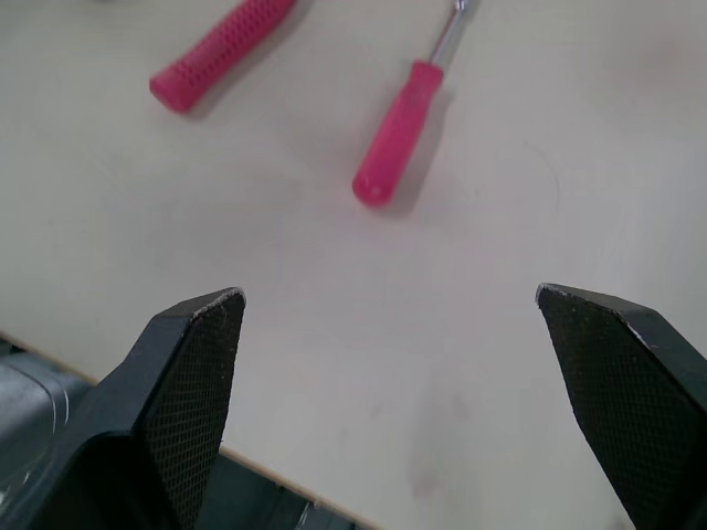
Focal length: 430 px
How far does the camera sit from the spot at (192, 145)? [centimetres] 21 cm
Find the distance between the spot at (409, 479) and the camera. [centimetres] 17 cm
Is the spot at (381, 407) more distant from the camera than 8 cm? yes
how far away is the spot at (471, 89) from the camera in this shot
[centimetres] 23 cm
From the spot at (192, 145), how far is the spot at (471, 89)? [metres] 0.15 m
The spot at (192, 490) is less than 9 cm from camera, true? yes
